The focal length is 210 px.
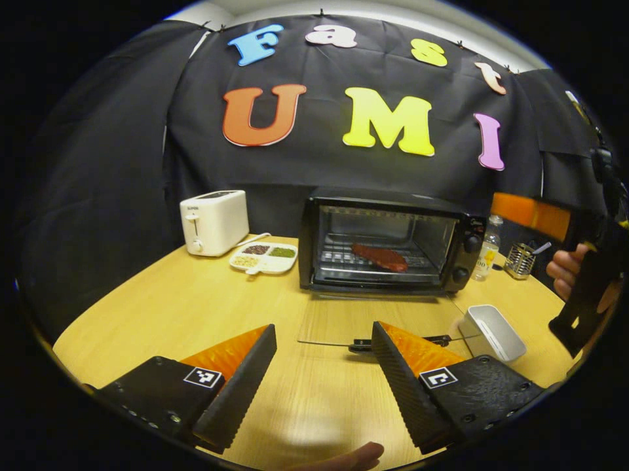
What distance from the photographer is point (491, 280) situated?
1.295 ft

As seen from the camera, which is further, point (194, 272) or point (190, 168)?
point (190, 168)

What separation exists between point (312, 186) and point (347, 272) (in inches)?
15.76

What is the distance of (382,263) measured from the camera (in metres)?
0.380

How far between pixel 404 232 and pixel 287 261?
331 millimetres

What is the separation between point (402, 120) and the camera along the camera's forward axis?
1.962 feet

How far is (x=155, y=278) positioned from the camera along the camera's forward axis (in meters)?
0.360

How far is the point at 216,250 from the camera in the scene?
473 millimetres

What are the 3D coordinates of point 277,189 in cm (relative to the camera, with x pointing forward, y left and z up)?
(67.6, 12.5, 17.5)

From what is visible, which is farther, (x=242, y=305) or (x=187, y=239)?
(x=187, y=239)

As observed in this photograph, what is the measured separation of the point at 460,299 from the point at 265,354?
1.354ft

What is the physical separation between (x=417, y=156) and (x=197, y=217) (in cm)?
71.6

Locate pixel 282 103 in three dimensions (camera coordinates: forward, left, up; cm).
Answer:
(58.7, 12.1, 52.2)

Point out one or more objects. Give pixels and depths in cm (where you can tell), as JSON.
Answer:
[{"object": "white toaster", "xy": [213, 222], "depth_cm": 44.9}, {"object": "wire holder", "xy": [521, 260]}, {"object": "divided plate", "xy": [265, 257], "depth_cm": 48.3}, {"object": "empty white tray", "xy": [490, 333]}, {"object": "black electric oven", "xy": [383, 241], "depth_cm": 53.5}, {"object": "bottle", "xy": [487, 248], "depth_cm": 37.3}]

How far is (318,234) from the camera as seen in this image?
1.144ft

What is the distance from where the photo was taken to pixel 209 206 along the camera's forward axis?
42.8cm

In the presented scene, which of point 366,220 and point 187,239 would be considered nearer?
point 187,239

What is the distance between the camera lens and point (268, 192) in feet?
2.231
